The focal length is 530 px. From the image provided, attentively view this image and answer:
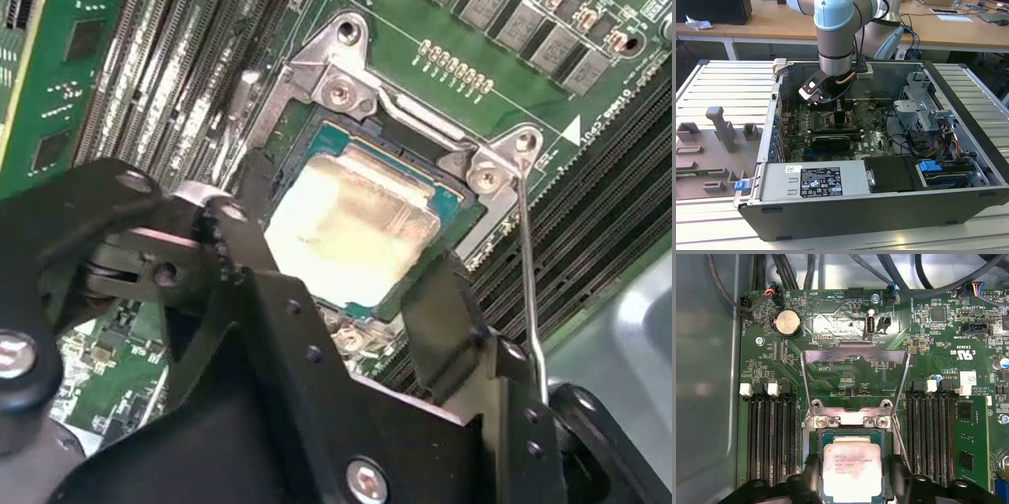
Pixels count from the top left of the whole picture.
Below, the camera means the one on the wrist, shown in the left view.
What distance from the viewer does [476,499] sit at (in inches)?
3.03

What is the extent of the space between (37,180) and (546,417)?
127mm

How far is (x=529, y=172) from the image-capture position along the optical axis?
0.148 m

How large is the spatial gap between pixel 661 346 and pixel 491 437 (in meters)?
0.099

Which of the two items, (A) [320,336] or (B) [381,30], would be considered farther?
(B) [381,30]

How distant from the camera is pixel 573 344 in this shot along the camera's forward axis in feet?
0.597

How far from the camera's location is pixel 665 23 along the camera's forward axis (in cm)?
12.6

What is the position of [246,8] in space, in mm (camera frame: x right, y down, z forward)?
(-21, -57, 122)

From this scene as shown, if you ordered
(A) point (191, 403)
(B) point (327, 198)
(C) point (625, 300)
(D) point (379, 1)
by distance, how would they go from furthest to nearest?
(C) point (625, 300)
(B) point (327, 198)
(D) point (379, 1)
(A) point (191, 403)

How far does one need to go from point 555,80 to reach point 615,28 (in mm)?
17

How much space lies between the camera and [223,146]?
0.465 feet

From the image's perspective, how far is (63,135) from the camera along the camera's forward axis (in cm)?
12.5

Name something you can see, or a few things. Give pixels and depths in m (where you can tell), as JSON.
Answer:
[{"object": "cpu", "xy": [349, 228], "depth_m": 0.150}, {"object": "thin wire locking lever", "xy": [527, 275]}]

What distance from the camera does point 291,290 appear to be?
8.9 cm

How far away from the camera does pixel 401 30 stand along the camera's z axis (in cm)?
12.6

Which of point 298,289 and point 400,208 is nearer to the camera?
point 298,289

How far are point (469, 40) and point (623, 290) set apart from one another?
0.321ft

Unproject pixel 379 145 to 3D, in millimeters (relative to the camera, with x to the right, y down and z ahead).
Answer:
(11, -28, 139)
